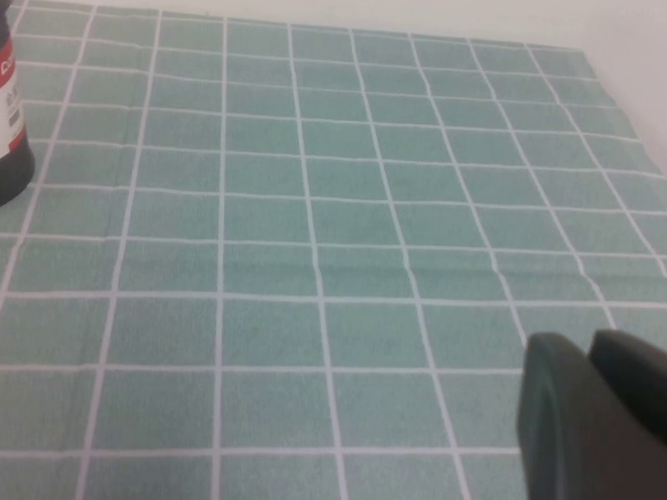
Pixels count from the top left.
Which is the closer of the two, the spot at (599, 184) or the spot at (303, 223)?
spot at (303, 223)

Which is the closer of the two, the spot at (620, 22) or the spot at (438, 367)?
spot at (438, 367)

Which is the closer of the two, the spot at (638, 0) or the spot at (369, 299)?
spot at (369, 299)

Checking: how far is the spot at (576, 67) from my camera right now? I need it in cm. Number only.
69.5

